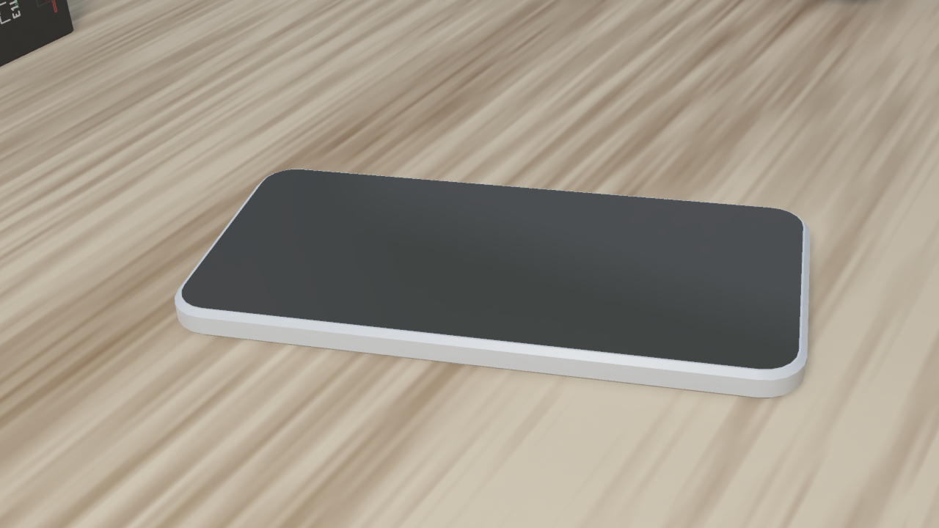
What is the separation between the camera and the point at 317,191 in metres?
0.354

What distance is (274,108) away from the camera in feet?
1.379

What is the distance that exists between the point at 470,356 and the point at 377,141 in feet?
0.405

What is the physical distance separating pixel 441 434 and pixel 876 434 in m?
0.095

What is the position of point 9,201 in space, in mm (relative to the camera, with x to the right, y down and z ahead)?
(-138, -19, 374)

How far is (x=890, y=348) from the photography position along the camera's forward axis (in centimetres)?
29.6

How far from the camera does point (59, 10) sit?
1.561 feet

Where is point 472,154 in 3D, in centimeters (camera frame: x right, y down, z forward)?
(0.1, -3.4, 38.7)

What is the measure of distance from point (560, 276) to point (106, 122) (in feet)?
0.608

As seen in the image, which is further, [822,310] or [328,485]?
[822,310]

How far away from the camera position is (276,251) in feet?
1.078

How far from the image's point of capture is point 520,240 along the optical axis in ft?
1.075

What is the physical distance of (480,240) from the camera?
0.329m

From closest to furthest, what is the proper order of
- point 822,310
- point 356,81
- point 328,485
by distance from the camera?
point 328,485 < point 822,310 < point 356,81

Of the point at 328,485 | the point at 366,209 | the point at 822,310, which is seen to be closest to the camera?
the point at 328,485

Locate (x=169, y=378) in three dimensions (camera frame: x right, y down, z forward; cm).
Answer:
(-7.2, 2.8, 29.8)

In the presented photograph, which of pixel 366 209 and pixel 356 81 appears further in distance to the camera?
pixel 356 81

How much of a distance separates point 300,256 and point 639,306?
0.090m

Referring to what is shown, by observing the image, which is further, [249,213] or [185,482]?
[249,213]

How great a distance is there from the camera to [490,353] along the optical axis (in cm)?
29.2

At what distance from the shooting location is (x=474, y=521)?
0.833ft

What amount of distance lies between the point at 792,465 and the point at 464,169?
0.152 m

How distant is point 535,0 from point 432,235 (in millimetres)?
191
